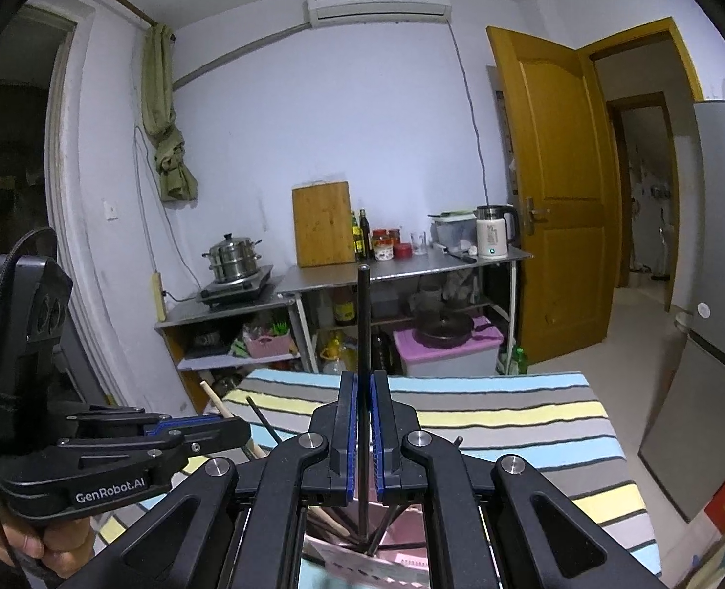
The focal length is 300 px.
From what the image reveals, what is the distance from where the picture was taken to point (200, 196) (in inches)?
59.62

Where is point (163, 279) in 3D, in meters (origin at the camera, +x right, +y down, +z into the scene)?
(-1.046, -0.088, 1.331)

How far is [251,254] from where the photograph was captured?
1.387 m

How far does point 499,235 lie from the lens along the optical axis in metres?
1.232

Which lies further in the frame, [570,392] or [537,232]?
[537,232]

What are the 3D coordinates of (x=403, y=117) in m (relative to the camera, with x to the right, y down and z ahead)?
(0.228, -0.995, 1.467)

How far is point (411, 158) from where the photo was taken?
154.2 cm

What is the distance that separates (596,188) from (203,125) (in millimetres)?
2330

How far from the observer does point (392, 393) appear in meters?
0.551

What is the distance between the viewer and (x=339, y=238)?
1.581 m

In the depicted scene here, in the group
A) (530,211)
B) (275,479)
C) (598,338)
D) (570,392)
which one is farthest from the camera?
(598,338)

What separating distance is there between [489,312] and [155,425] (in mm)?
1692

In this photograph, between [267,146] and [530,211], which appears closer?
[530,211]

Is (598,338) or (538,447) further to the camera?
(598,338)

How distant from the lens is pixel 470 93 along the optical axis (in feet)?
4.669

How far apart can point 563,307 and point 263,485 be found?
6.132 feet

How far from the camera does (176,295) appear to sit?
4.761ft

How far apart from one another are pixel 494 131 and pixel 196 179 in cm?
179.7

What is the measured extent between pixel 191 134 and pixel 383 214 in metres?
1.260

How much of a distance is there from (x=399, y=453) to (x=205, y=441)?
0.111 metres

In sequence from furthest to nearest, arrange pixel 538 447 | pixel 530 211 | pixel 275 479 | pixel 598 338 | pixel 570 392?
1. pixel 598 338
2. pixel 530 211
3. pixel 570 392
4. pixel 538 447
5. pixel 275 479

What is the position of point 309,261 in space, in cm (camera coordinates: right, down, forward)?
(-28.9, -18.0, 162.8)

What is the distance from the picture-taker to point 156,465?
8.4 centimetres
